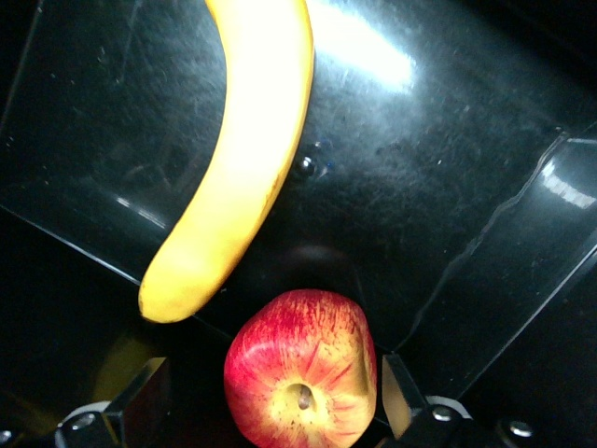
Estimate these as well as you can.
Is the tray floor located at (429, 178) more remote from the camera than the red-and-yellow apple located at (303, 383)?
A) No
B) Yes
B)
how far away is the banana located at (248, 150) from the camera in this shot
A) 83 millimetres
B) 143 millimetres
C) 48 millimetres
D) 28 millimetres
B)
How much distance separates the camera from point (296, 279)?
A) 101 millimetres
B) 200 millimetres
B)
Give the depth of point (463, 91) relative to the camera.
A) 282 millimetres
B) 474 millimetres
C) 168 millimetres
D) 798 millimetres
C)
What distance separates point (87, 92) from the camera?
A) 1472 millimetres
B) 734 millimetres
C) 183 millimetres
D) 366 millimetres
C)
